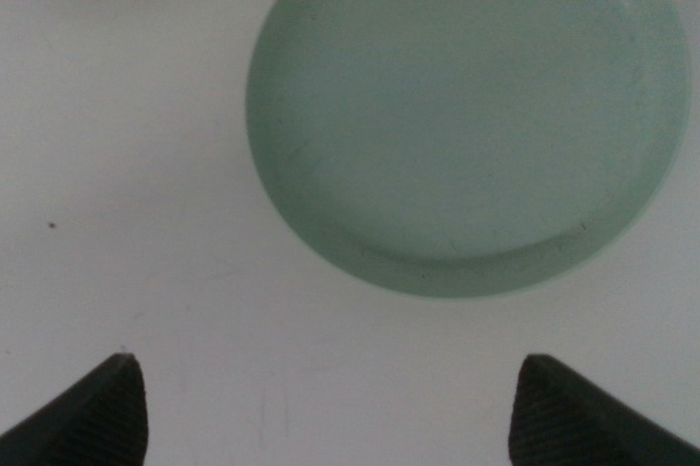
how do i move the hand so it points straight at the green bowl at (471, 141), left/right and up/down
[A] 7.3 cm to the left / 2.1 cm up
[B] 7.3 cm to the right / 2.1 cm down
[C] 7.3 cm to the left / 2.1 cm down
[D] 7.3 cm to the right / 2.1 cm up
D
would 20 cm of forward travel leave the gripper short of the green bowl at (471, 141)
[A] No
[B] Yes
A
